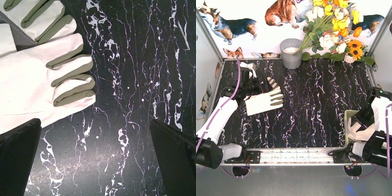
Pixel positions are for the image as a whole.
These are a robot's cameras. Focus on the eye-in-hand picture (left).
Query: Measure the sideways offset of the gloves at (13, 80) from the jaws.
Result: Laterally, the gloves at (13, 80) lies away from the gripper tips by 13.2 cm to the left.
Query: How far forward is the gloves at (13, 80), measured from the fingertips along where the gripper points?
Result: In the pointing direction, the distance still to close between the jaws and the gloves at (13, 80) is 12.4 cm.
